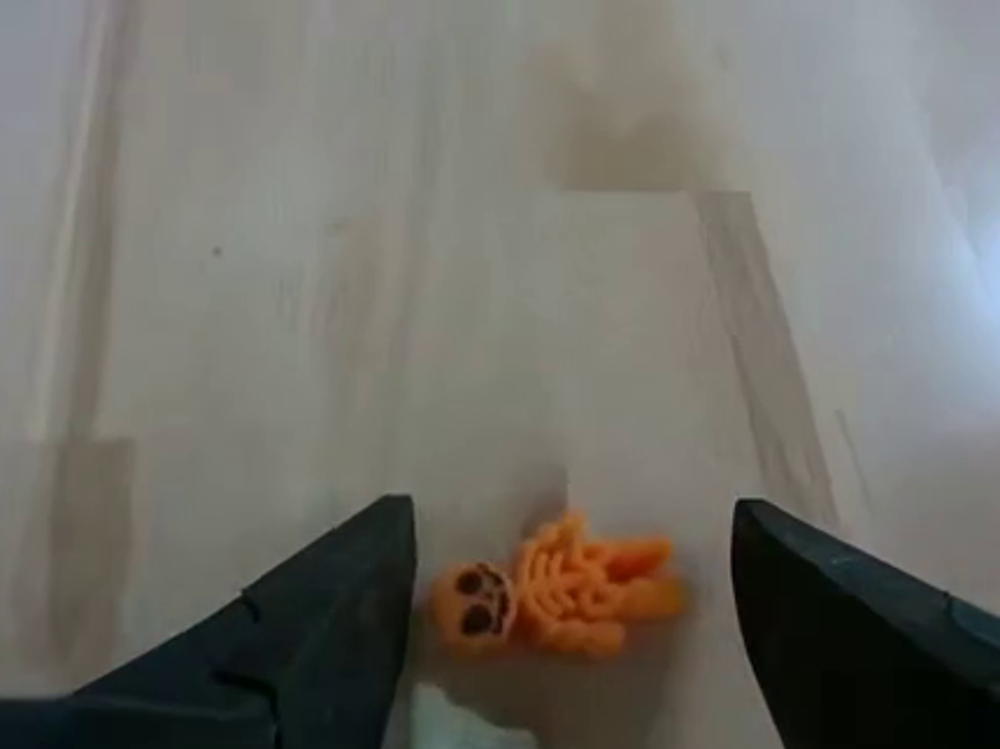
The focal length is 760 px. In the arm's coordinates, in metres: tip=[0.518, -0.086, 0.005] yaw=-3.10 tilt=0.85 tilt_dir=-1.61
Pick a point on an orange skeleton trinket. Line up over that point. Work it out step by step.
Orange skeleton trinket: pixel (550, 587)
Where the gripper would land: (589, 542)
Offset right in the picture ≈ -0.007 m
Offset up in the picture ≈ -0.008 m
Picture right, in the arm's axes = (cos(yaw), sin(yaw)) = (cos(-3.10), sin(-3.10)) = (-0.999, -0.042)
Picture up, in the arm's axes = (-sin(yaw), cos(yaw)) = (0.042, -0.999)
Move = offset right × picture right + offset up × picture up = -0.007 × (-0.999, -0.042) + (-0.008) × (0.042, -0.999) = (0.007, 0.008) m
Target = tip + move = (0.518, -0.086) + (0.007, 0.008) = (0.525, -0.078) m
Distance to move = √(0.007² + 0.008²) = 0.011 m
Lined up to begin with (within 0.02 m)? 0.011 < 0.02, so yes
